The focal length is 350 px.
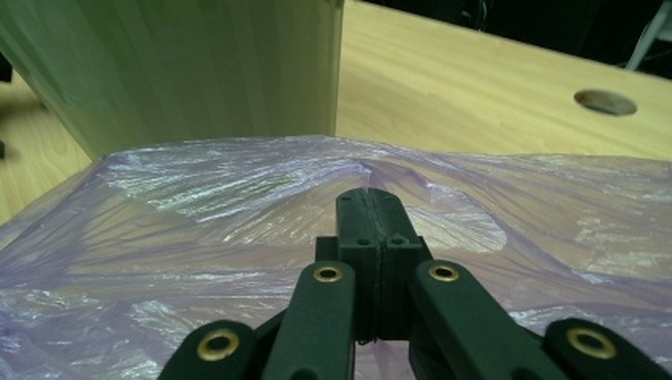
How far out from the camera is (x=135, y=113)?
6.79 inches

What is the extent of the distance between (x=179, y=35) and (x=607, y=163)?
0.894ft

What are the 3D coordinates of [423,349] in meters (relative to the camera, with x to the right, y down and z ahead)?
(0.018, 0.033, 0.071)

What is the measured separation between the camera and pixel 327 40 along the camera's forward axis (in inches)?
7.25

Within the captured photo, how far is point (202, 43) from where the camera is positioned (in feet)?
0.50

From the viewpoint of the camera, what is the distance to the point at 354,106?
32.2cm

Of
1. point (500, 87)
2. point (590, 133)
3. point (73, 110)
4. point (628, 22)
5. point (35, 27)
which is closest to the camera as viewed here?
point (35, 27)

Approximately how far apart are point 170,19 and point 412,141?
0.19 metres

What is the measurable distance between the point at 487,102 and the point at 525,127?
0.05m

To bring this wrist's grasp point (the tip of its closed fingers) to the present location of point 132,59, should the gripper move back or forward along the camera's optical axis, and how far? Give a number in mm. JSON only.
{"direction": "forward", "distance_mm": 39}

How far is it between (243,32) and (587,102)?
32.3 centimetres

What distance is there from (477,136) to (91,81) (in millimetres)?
261

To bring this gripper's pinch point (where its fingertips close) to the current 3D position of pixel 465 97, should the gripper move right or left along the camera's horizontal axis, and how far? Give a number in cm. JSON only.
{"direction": "right", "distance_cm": 11.6}

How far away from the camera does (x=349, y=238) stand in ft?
0.26

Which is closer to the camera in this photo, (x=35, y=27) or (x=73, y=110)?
(x=35, y=27)

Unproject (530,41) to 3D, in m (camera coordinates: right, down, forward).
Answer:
(0.957, -0.728, 1.680)

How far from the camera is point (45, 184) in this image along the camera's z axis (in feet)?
0.84

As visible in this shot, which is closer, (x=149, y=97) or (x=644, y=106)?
(x=149, y=97)

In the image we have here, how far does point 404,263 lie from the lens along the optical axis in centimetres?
7.7

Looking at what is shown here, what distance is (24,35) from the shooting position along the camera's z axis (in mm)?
145

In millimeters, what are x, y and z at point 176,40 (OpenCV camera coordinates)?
(-69, -66, 150)

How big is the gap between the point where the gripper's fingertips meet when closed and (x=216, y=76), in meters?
0.11

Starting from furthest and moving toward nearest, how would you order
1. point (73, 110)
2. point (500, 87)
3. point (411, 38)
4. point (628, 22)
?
point (628, 22) → point (411, 38) → point (500, 87) → point (73, 110)

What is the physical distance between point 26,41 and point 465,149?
0.27 meters

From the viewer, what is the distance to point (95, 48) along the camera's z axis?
0.15 m

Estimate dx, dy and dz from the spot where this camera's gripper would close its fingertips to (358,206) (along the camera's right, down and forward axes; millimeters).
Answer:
(-2, -2, -13)

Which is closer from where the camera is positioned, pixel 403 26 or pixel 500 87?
pixel 500 87
